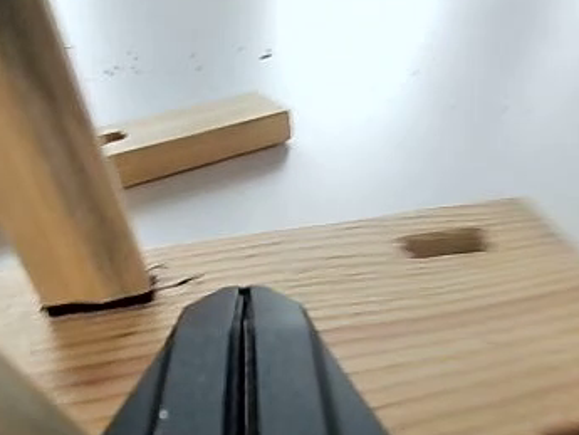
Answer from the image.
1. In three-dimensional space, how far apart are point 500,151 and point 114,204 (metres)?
Looks like 0.244 metres.
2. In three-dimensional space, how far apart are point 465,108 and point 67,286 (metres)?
Looks like 0.291 metres.
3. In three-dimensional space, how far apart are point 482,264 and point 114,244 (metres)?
Looks like 0.130 metres.
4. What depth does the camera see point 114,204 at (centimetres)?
It's roughly 15.7 centimetres from the lens.
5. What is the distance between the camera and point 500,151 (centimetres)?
Looks like 31.9 centimetres.
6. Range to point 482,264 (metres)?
Point 482,264 sits about 0.190 metres away.
